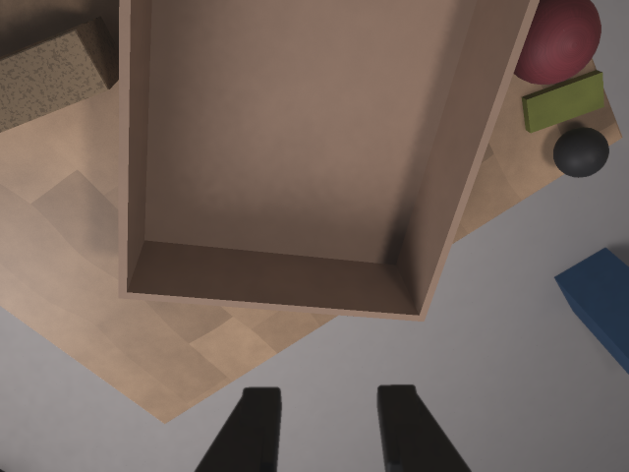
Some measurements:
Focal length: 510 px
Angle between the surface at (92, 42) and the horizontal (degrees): 90
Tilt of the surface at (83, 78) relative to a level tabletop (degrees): 0
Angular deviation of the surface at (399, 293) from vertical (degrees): 0
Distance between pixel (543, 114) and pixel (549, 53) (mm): 89
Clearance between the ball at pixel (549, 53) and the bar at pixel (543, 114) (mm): 24
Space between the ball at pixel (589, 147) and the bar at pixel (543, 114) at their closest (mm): 9
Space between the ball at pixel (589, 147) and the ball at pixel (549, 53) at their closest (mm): 58
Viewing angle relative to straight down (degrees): 30
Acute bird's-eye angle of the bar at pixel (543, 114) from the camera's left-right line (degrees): 19
